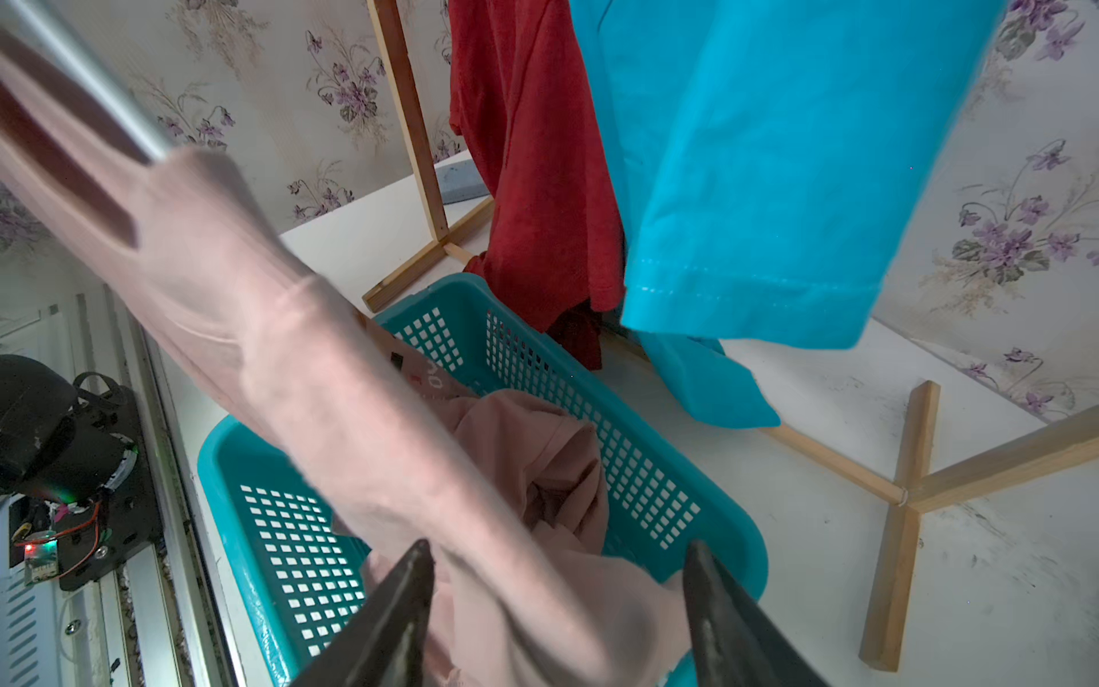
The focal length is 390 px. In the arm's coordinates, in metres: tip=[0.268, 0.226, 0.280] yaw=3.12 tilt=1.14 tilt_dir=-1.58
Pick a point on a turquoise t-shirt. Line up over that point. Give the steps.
Turquoise t-shirt: pixel (776, 113)
Going straight down, the gripper lands at: (559, 636)
Gap right in the picture ≈ 0.047 m
Gap up in the picture ≈ 0.066 m
Picture right, in the arm's axes = (cos(yaw), sin(yaw)) = (cos(3.12), sin(3.12)) = (-1.000, 0.022)
Picture up, in the arm's axes = (-sin(yaw), cos(yaw)) = (-0.022, -1.000)
Move = gap right × picture right + gap up × picture up = 0.047 × (-1.000, 0.022) + 0.066 × (-0.022, -1.000) = (-0.048, -0.065) m
New position = tip + move = (0.268, 0.226) + (-0.048, -0.065) = (0.220, 0.161) m
Distance to move = √((-0.048)² + (-0.065)²) = 0.081 m
Lined up to begin with (within 0.02 m)? 0.081 ≥ 0.02, so no
